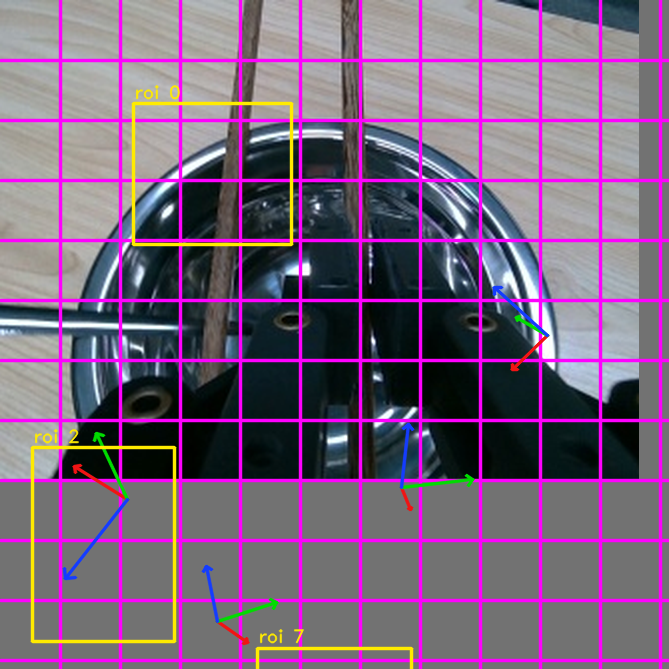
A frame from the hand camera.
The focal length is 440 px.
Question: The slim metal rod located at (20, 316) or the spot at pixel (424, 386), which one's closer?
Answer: The spot at pixel (424, 386).

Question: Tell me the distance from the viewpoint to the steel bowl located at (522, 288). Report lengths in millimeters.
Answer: ~125 mm.

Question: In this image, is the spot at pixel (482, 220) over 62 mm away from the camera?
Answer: Yep.

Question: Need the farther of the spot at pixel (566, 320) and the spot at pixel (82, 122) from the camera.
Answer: The spot at pixel (82, 122).

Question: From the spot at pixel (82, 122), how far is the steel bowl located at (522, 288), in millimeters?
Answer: ~227 mm.

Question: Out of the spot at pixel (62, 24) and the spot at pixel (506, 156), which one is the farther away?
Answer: The spot at pixel (62, 24).

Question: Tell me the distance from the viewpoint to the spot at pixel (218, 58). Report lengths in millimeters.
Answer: ~247 mm.

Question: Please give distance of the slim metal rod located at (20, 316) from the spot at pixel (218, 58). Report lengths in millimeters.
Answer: ~181 mm.

